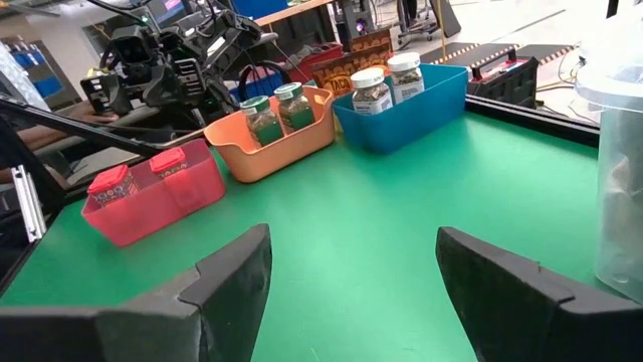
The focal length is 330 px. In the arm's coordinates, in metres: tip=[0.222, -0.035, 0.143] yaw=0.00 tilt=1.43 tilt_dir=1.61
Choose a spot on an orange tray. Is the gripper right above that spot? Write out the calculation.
Orange tray: at (253, 162)
Going straight down, the gripper lands: below the picture
Error right in the picture ≈ -0.151 m
Error up in the picture ≈ 0.351 m
Picture right, in the arm's axes = (cos(yaw), sin(yaw)) = (cos(0.00), sin(0.00)) = (1.000, 0.000)
Picture up, in the arm's axes = (-sin(yaw), cos(yaw)) = (0.000, 1.000)
Move = error right × picture right + error up × picture up = -0.151 × (1.000, 0.000) + 0.351 × (0.000, 1.000) = (-0.151, 0.351) m
Goal = tip + move = (0.222, -0.035) + (-0.151, 0.351) = (0.071, 0.316) m
Distance to move = √((-0.151)² + 0.351²) = 0.382 m
Lined up (within 0.02 m)? 0.382 ≥ 0.02, so no
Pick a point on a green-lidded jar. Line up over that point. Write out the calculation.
Green-lidded jar: at (262, 120)
Going straight down, the gripper lands: below the picture
Error right in the picture ≈ -0.123 m
Error up in the picture ≈ 0.382 m
Picture right, in the arm's axes = (cos(yaw), sin(yaw)) = (cos(0.00), sin(0.00)) = (1.000, 0.000)
Picture up, in the arm's axes = (-sin(yaw), cos(yaw)) = (0.000, 1.000)
Move = error right × picture right + error up × picture up = -0.123 × (1.000, 0.000) + 0.382 × (0.000, 1.000) = (-0.123, 0.382) m
Goal = tip + move = (0.222, -0.035) + (-0.123, 0.382) = (0.099, 0.347) m
Distance to move = √((-0.123)² + 0.382²) = 0.401 m
Lined up before moving (within 0.02 m)? 0.401 ≥ 0.02, so no
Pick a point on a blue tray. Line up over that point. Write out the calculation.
Blue tray: at (380, 132)
Going straight down, the gripper lands: below the picture
Error right in the picture ≈ 0.038 m
Error up in the picture ≈ 0.337 m
Picture right, in the arm's axes = (cos(yaw), sin(yaw)) = (cos(0.00), sin(0.00)) = (1.000, 0.000)
Picture up, in the arm's axes = (-sin(yaw), cos(yaw)) = (0.000, 1.000)
Move = error right × picture right + error up × picture up = 0.038 × (1.000, 0.000) + 0.337 × (0.000, 1.000) = (0.038, 0.337) m
Goal = tip + move = (0.222, -0.035) + (0.038, 0.337) = (0.260, 0.302) m
Distance to move = √(0.038² + 0.337²) = 0.339 m
Lined up before moving (within 0.02 m)? 0.339 ≥ 0.02, so no
